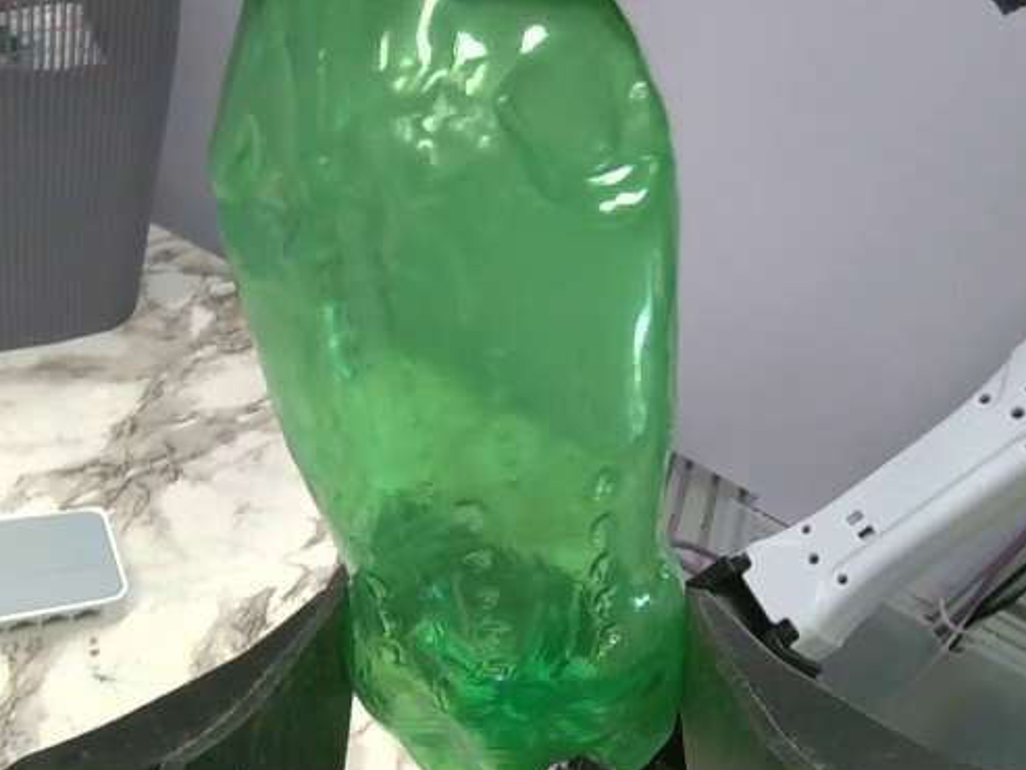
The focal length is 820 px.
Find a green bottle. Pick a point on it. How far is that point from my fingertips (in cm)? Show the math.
Where the fingertips would meet: at (519, 611), depth: about 14.9 cm
Green bottle: at (446, 169), depth: about 8.5 cm
Ahead = object depth - fingertip depth = 8.5 - 14.9 = -6.4 cm
Right of the fingertips: about -0.5 cm
Down from the fingertips: about -5.4 cm
Total distance = sqrt(ahead^2 + right^2 + down^2) = sqrt((-6.4)^2 + (-0.5)^2 + (-5.4)^2) = 8.4 cm
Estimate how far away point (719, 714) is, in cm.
10.5
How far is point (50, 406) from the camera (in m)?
0.539
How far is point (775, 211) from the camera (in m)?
0.624
